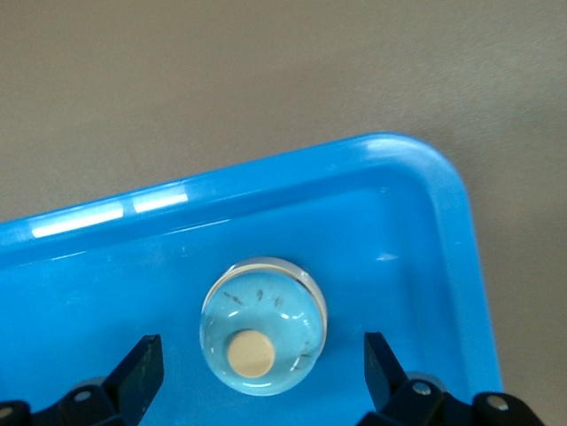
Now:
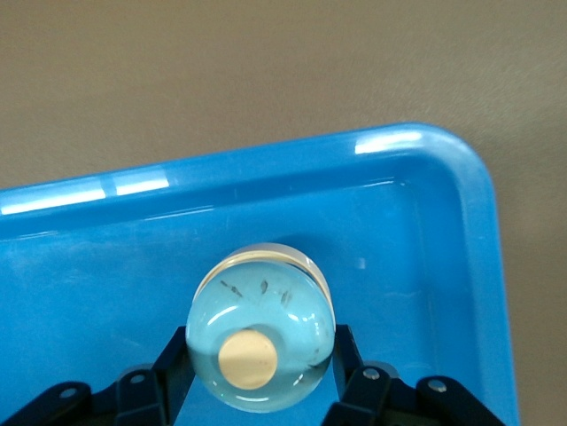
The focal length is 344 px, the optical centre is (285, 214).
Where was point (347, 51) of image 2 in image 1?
[317, 62]
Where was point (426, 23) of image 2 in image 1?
[394, 26]
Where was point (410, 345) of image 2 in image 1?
[400, 348]
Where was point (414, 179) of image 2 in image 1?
[390, 185]
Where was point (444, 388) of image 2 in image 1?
on the gripper
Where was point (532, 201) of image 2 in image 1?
[516, 197]
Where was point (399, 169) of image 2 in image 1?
[373, 178]
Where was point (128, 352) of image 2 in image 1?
hidden
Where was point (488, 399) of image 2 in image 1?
hidden
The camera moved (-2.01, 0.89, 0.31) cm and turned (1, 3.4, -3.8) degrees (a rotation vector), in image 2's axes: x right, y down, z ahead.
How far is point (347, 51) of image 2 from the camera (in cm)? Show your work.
In image 1: (317, 62)
Lens distortion: small
Without the rotation = (317, 62) rotated by (-1, -3.4, 3.8) degrees = (306, 72)
Disparity in x = 306 − 347 = -41 px
Pixels from centre = 306 − 285 = 21 px
Depth = (focal length × move right − pixels from centre × move ahead) / disparity = (344 × (-2.01) − 21 × 0.31) / (-41) = (-691.44 − 6.51) / (-41) = -697.95 / (-41) = 17.0 cm
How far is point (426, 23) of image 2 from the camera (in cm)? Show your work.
In image 1: (394, 26)
Lens distortion: small
Without the rotation = (394, 26) rotated by (-1, -3.4, 3.8) degrees = (383, 44)
Disparity in x = 383 − 426 = -43 px
Pixels from centre = 383 − 285 = 98 px
Depth = (focal length × move right − pixels from centre × move ahead) / disparity = (344 × (-2.01) − 98 × 0.31) / (-43) = (-691.44 − 30.38) / (-43) = -721.82 / (-43) = 16.8 cm
